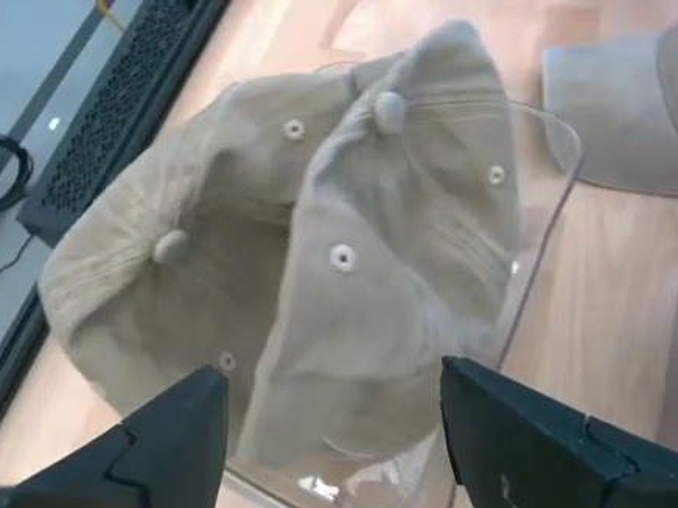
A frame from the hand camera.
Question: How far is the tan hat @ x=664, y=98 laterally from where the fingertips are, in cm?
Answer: 25 centimetres to the right.

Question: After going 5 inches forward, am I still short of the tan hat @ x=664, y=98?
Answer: Yes.

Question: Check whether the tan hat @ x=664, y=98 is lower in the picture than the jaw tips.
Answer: No.

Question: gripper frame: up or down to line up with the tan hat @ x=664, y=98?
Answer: Up.

